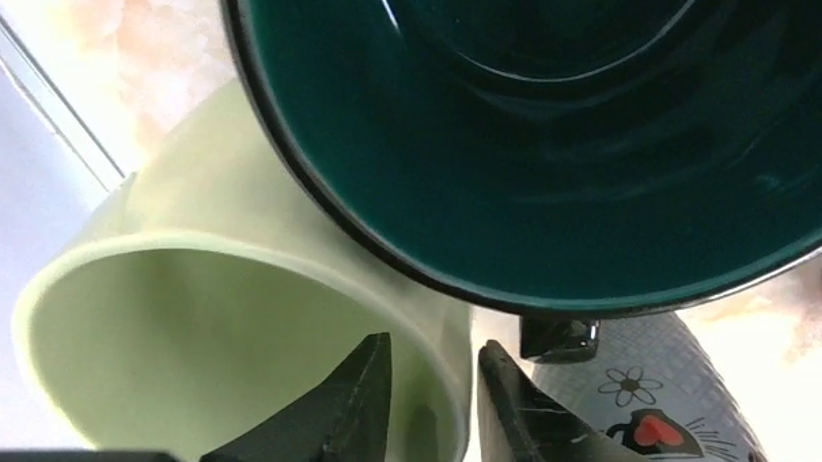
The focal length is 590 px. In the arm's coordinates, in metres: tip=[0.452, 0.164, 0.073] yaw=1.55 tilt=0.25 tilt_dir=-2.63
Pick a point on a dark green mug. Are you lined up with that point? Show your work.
Dark green mug: at (594, 129)
Going straight down, the gripper lands at: (429, 354)
Offset right in the picture: about 0.033 m
Offset up in the picture: about 0.057 m
Picture right, in the arm's axes = (cos(yaw), sin(yaw)) = (cos(1.55), sin(1.55)) = (0.021, 1.000)
Picture up, in the arm's axes = (-sin(yaw), cos(yaw)) = (-1.000, 0.021)
Move = offset right * picture right + offset up * picture up = 0.033 * (0.021, 1.000) + 0.057 * (-1.000, 0.021) = (-0.056, 0.034) m
Goal = tip + move = (0.452, 0.164) + (-0.056, 0.034) = (0.396, 0.198) m
Length of the move = sqrt((-0.056)^2 + 0.034^2) = 0.066 m
Lined up (within 0.02 m)? 0.066 >= 0.02, so no
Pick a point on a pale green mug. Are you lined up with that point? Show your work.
Pale green mug: at (209, 298)
Going straight down, the gripper lands at: (429, 354)
Offset right in the picture: about -0.062 m
Offset up in the picture: about 0.004 m
Picture right, in the arm's axes = (cos(yaw), sin(yaw)) = (cos(1.55), sin(1.55)) = (0.021, 1.000)
Picture up, in the arm's axes = (-sin(yaw), cos(yaw)) = (-1.000, 0.021)
Move = offset right * picture right + offset up * picture up = -0.062 * (0.021, 1.000) + 0.004 * (-1.000, 0.021) = (-0.005, -0.062) m
Goal = tip + move = (0.452, 0.164) + (-0.005, -0.062) = (0.447, 0.102) m
Length of the move = sqrt((-0.005)^2 + (-0.062)^2) = 0.062 m
Lined up (within 0.02 m)? 0.062 >= 0.02, so no
